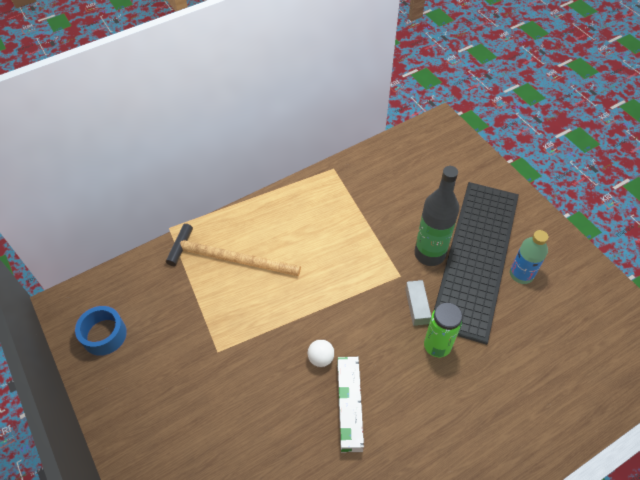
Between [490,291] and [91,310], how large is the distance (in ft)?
2.933

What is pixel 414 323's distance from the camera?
1360 mm

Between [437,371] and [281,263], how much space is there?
1.406 ft

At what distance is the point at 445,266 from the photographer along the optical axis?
56.98 inches

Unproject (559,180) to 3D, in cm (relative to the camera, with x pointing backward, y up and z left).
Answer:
(-261.6, 25.4, -102.4)

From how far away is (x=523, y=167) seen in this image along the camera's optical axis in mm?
2659

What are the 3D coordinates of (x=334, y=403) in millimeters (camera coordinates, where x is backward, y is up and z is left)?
(-1272, -340, -30)

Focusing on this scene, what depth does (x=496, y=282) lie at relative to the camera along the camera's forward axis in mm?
1410

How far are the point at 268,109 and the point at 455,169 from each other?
747 mm

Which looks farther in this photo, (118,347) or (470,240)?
(470,240)

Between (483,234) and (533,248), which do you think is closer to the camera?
(533,248)

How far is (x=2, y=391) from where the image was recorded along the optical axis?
2118mm

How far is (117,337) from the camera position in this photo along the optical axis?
1322 mm

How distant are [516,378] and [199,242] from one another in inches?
31.29

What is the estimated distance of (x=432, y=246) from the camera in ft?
4.556

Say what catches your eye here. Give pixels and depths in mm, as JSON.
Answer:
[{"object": "keyboard", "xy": [478, 258], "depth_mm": 1447}, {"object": "jar", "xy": [443, 329], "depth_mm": 1219}]

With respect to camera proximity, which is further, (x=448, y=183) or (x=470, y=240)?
(x=470, y=240)

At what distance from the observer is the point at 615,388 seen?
4.211 feet
